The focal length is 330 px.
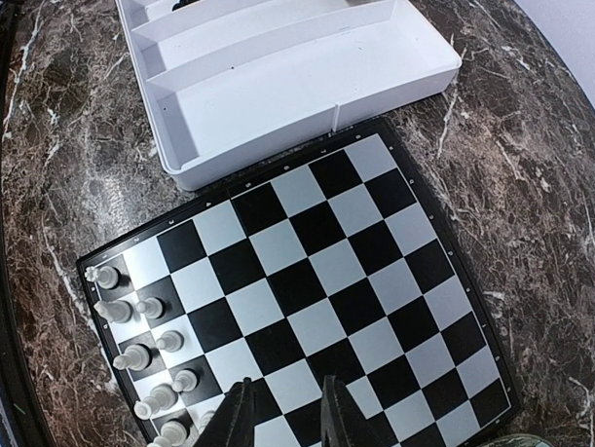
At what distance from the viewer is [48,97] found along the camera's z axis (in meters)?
0.29

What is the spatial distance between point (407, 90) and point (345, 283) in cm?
16.8

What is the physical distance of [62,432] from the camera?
0.682 feet

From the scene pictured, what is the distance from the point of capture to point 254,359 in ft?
0.71

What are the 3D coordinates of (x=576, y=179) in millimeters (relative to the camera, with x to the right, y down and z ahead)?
(305, -48, 274)

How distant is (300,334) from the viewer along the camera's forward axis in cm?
22.2

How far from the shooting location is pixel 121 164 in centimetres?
26.8

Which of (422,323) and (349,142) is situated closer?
(422,323)

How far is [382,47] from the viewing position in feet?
0.98

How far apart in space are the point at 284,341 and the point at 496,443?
0.19 metres

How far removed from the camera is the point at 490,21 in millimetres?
323

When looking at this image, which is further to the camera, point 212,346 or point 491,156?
point 491,156

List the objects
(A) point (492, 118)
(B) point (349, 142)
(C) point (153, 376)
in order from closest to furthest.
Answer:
1. (C) point (153, 376)
2. (B) point (349, 142)
3. (A) point (492, 118)

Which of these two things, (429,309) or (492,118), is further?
(492,118)

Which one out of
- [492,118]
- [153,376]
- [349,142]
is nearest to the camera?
[153,376]

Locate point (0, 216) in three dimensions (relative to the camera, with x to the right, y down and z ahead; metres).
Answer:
(-0.312, -0.008, 0.255)

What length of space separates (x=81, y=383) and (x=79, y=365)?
0.62 inches

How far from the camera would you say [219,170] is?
0.25 m

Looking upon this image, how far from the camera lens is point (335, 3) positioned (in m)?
0.31

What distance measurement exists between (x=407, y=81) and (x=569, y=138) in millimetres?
225

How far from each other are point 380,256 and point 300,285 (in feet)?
0.20

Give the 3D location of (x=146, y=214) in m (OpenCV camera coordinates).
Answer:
(-0.125, -0.007, 0.258)
